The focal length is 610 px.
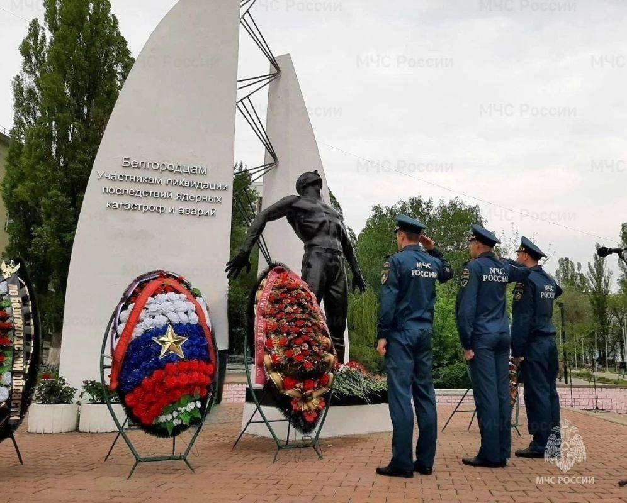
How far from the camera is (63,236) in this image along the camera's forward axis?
1862 centimetres

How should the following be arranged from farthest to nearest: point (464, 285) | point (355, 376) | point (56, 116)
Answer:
point (56, 116) > point (355, 376) > point (464, 285)

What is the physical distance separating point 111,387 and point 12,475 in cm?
112

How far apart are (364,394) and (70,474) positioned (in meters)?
3.53

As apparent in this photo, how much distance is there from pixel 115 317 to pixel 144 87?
15.9ft

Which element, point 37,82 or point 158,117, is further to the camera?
point 37,82

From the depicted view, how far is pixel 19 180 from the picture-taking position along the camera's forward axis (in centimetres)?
2020

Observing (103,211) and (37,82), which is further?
(37,82)

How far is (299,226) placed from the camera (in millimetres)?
7285

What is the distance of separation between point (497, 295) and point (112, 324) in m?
3.42

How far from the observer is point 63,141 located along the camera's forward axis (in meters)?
19.6

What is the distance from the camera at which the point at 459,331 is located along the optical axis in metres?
5.43

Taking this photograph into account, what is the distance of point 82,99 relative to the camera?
801 inches

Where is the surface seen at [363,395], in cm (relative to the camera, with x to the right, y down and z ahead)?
(60, 172, 725)

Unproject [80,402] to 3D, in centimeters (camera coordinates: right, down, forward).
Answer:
(-303, 197, 793)

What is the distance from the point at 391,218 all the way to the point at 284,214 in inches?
1366

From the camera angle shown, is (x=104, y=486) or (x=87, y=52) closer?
(x=104, y=486)

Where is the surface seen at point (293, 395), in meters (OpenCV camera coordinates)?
(-0.18, 1.33, 5.60)

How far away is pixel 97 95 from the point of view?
20.4m

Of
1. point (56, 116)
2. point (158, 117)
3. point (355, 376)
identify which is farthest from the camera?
point (56, 116)

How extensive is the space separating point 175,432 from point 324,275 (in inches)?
111

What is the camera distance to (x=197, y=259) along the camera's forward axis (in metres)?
8.82

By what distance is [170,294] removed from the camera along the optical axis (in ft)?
16.5
